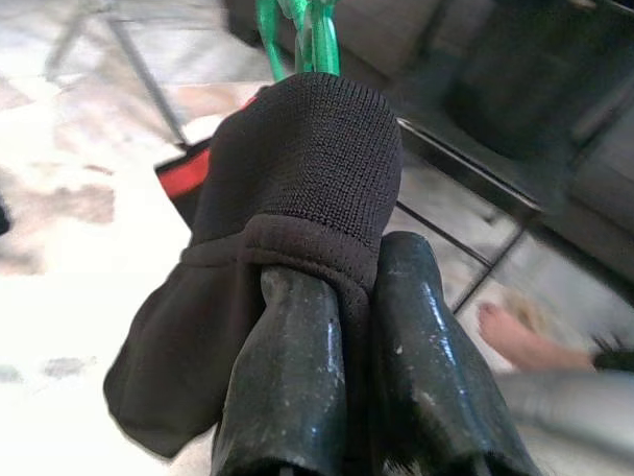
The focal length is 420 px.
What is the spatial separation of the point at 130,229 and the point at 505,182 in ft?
2.500

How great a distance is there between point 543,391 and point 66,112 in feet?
3.811

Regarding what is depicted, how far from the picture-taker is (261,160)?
100mm

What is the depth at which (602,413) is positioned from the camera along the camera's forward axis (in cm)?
30.2

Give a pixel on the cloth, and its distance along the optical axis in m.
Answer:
(300, 156), 0.086 m

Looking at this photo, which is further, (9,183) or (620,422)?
(9,183)

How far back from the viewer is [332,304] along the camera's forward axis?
6.8 cm

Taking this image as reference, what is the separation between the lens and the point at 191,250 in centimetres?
13.3

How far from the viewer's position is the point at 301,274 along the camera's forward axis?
7.1cm

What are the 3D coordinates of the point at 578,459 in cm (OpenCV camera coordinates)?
(18.8, 15.9, 29.9)

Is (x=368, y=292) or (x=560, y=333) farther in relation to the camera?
(x=560, y=333)

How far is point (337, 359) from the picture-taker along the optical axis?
0.197ft

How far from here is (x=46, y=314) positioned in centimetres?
76.4

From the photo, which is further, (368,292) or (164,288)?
(164,288)

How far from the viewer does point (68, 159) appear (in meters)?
0.963

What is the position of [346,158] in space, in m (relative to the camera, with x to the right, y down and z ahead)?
(0.006, -0.016, 0.082)

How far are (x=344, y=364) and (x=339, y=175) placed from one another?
0.114 ft

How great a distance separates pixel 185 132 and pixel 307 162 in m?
1.116
